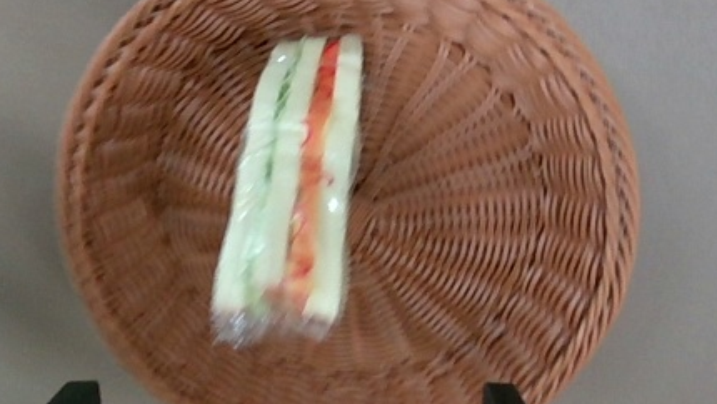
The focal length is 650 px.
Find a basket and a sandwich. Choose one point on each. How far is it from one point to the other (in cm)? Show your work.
Basket: pixel (507, 194), depth ≈ 35.3 cm
Sandwich: pixel (290, 187), depth ≈ 27.6 cm
Offset in the image plane ≈ 11.2 cm
Depth offset = 35.3 - 27.6 = 7.7 cm
Distance = √(offset in the image plane² + depth offset²) = √(11.2² + 7.7²) = 13.6 cm
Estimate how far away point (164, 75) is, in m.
0.334
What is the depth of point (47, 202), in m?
0.399
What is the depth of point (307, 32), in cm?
33.4
